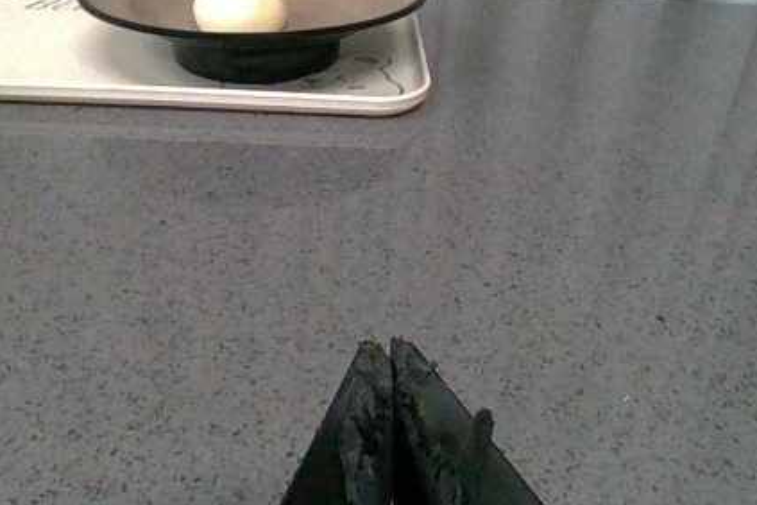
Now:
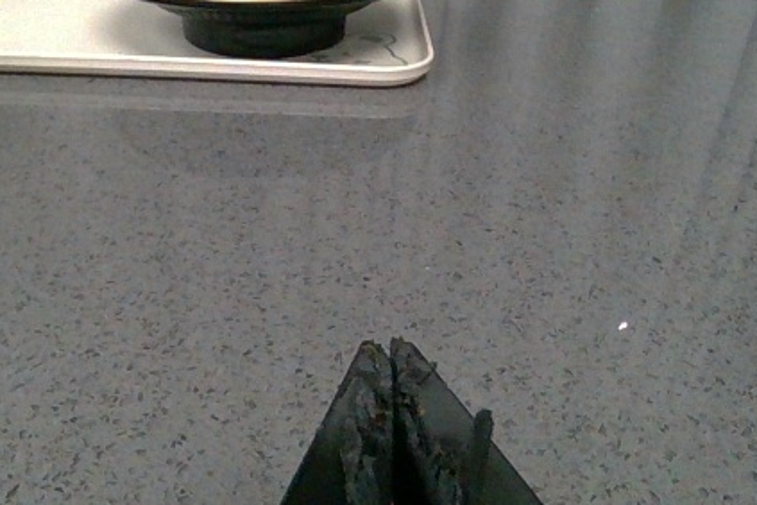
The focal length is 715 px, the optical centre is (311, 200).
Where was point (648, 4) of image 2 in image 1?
[649, 17]
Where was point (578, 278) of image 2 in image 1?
[580, 341]
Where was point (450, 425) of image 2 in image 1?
on the gripper
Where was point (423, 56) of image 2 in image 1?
[419, 83]
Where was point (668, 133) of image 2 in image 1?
[670, 168]
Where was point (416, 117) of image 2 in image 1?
[411, 150]
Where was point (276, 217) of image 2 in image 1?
[267, 271]
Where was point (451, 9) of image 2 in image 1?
[448, 24]
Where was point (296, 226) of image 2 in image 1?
[287, 281]
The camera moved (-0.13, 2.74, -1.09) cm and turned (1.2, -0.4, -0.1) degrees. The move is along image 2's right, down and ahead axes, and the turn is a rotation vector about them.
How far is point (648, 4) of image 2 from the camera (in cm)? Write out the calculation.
In image 1: (649, 17)
Lens distortion: small
Corrected for the turn = (649, 17) rotated by (-1.2, 0.4, 0.1) degrees = (654, 33)
Parallax in y = 33 − 4 = 29 px
Pixels from centre = 33 − 200 = -167 px
Depth = (focal length × move down − pixels from centre × move ahead) / parallax = (715 × 2.74 − (-167) × (-1.09)) / 29 = (1959.1 − 182.03) / 29 = 1777.07 / 29 = 61.3 cm
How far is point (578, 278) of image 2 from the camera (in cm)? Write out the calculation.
In image 1: (580, 341)
Lens distortion: small
Corrected for the turn = (580, 341) rotated by (-1.2, 0.4, 0.1) degrees = (587, 358)
Parallax in y = 358 − 278 = 80 px
Pixels from centre = 358 − 200 = 158 px
Depth = (focal length × move down − pixels from centre × move ahead) / parallax = (715 × 2.74 − 158 × (-1.09)) / 80 = (1959.1 − (-172.22)) / 80 = 2131.32 / 80 = 26.6 cm
